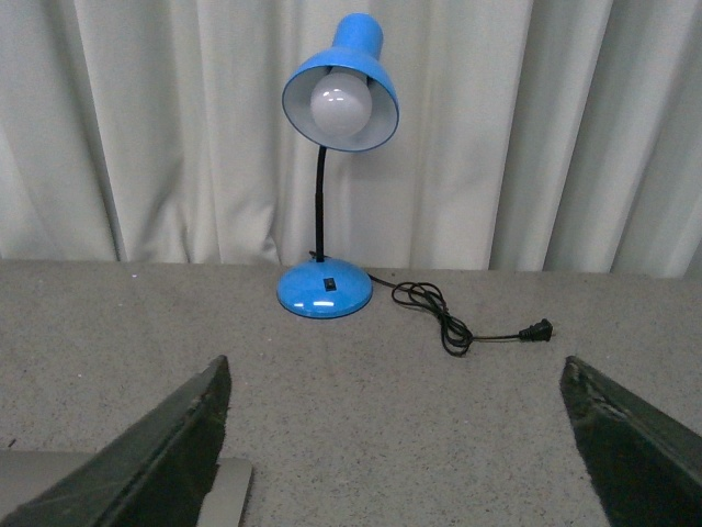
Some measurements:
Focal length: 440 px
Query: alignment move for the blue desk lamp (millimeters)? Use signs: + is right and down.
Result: -19, -5
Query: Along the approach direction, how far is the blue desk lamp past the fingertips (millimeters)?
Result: 344
